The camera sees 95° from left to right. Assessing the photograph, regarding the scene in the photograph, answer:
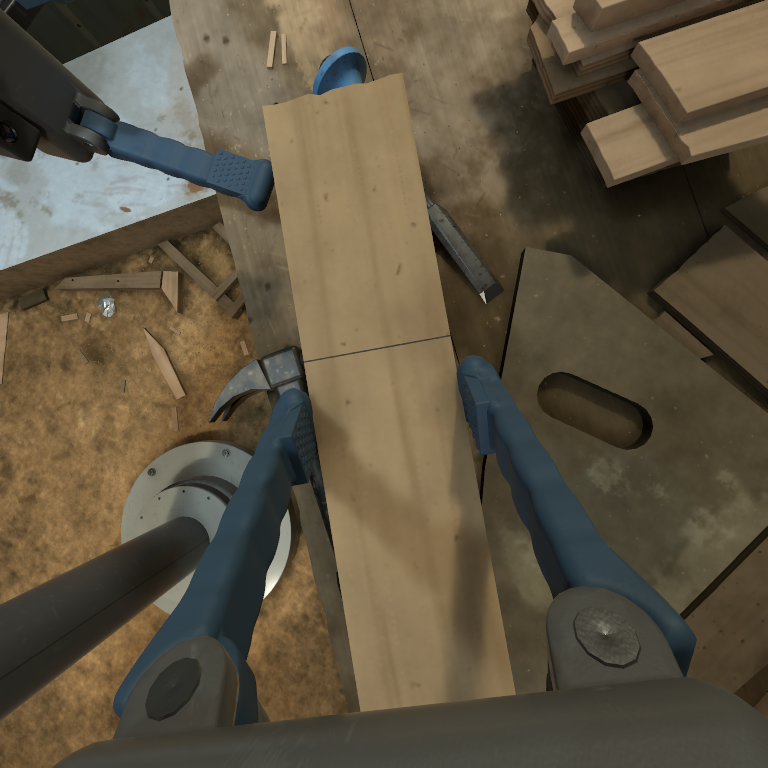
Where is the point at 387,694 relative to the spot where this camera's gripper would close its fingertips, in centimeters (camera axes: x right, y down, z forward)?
(0.1, 13.7, -1.0)

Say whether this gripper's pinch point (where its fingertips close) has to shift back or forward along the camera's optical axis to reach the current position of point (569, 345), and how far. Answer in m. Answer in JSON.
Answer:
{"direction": "forward", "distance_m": 0.104}

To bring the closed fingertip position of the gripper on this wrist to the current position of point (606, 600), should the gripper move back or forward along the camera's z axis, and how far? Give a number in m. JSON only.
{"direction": "back", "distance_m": 0.114}

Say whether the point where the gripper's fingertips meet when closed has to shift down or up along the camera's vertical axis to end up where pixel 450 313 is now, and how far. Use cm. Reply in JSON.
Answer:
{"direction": "up", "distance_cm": 7.0}

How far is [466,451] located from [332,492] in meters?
0.068

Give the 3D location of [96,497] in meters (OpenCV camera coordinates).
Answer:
(-0.935, 0.369, 1.146)

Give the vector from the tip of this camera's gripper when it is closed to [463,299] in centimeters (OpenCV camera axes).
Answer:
(6.7, -8.2, 12.4)

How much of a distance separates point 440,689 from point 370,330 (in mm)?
173

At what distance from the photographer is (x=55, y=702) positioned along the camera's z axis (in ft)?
3.691

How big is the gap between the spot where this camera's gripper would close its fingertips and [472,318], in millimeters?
158

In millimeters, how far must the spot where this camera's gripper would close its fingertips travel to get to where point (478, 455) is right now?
149

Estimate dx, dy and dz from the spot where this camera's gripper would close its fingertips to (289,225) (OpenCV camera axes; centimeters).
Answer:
(-4.9, -8.9, 0.1)

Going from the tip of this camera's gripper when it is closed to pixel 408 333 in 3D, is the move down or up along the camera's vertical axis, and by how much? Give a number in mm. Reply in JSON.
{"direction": "up", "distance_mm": 34}

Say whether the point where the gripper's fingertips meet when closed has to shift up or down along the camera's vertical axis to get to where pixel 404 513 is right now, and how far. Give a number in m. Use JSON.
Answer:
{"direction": "down", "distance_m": 0.052}

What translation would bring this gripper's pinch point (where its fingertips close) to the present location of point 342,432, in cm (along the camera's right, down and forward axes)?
(-2.1, 1.4, -0.4)

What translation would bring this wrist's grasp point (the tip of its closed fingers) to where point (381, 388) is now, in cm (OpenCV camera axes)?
(-0.2, -0.7, -0.5)

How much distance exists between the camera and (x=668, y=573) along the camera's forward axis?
0.267 metres

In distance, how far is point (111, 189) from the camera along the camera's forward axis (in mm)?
1045

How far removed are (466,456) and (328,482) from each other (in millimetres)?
68

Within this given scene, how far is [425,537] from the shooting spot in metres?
0.168
